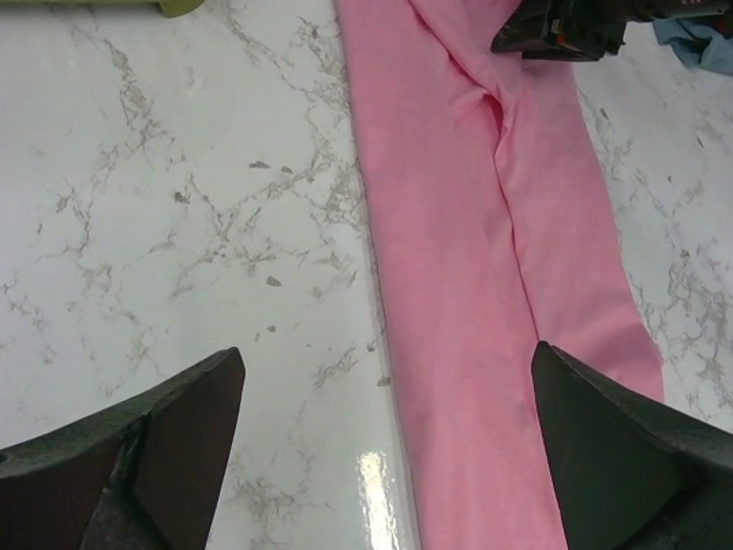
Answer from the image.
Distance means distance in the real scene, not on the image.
Question: Straight-line distance, the spot at pixel x=681, y=127 to the spot at pixel x=172, y=464?
Answer: 25.0 inches

Question: camera to the spot at pixel x=417, y=461 distance pls
Answer: 14.3 inches

Question: distance from camera to the spot at pixel x=172, y=464?
Answer: 4.0 inches

Question: Report the depth value at the spot at pixel x=149, y=169.
Answer: 14.9 inches

